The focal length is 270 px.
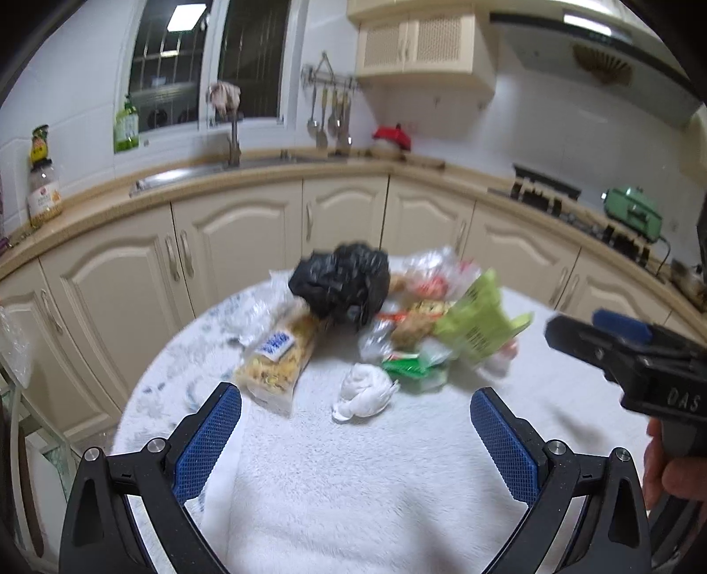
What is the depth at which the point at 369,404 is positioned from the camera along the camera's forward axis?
0.23m

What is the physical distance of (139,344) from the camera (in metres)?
0.73

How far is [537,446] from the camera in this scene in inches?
2.69

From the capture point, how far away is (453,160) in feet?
4.67

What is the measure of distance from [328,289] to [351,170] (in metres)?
0.89

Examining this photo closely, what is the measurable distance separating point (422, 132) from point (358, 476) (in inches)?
71.90

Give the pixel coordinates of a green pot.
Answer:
(634, 214)

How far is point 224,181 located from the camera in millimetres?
699

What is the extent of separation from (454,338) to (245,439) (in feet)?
0.68

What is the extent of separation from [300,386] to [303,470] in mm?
87

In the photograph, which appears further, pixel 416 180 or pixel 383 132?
pixel 383 132

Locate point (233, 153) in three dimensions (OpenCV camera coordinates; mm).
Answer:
(-549, -697, 1040)

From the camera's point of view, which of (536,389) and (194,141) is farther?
(194,141)

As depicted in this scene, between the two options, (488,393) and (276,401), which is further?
(276,401)

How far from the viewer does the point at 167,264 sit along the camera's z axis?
0.70 metres

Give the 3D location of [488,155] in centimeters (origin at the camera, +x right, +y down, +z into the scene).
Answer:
(73.1, -84.6, 125.6)

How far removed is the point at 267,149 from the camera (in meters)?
1.23

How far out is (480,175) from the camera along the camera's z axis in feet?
4.35
